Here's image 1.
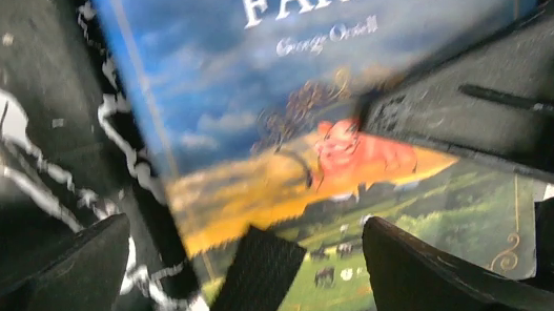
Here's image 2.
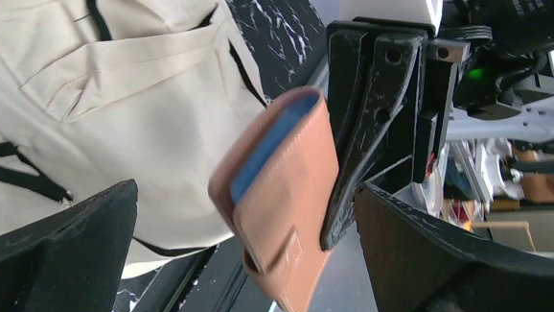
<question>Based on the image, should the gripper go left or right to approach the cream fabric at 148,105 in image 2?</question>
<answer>left</answer>
